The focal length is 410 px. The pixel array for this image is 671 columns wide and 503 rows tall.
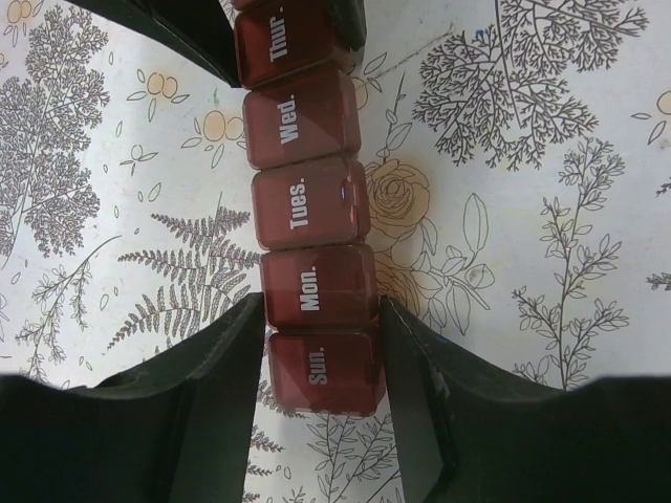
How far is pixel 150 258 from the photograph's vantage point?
0.186 m

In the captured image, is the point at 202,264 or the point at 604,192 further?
the point at 202,264

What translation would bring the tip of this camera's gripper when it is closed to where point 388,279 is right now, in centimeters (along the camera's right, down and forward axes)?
(2.4, -0.9, 0.5)

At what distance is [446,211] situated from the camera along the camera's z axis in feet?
0.483

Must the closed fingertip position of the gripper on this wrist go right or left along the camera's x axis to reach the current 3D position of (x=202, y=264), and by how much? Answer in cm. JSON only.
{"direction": "left", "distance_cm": 5.3}

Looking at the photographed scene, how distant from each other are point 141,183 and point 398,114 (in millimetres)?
118

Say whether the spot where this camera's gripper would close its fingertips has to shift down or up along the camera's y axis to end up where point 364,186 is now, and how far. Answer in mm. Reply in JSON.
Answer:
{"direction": "up", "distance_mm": 41}

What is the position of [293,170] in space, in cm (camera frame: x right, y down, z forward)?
(-1.2, -2.9, 13.9)

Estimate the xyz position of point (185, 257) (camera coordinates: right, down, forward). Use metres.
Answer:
(-0.063, 0.001, 0.181)

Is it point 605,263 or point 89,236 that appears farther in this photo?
point 89,236

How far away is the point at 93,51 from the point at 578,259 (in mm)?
223

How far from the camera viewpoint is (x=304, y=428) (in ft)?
0.549

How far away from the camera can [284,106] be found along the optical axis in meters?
0.138

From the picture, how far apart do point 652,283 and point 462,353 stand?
0.084m

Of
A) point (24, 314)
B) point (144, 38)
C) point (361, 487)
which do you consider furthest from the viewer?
point (24, 314)

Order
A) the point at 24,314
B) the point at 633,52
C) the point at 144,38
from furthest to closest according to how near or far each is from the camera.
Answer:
the point at 24,314, the point at 144,38, the point at 633,52

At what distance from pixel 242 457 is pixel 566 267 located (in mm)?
118

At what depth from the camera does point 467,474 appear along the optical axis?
0.063m

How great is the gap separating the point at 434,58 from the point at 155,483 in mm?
149

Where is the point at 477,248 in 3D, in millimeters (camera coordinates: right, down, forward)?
(53, -2, 145)

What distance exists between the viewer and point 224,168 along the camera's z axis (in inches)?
6.81

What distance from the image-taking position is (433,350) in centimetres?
9.2

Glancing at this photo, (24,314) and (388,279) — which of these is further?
(24,314)

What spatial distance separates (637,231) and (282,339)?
12.1 centimetres

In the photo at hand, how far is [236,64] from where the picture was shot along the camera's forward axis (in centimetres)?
14.7

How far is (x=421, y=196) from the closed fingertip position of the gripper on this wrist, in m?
0.053

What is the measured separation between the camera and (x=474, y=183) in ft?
0.472
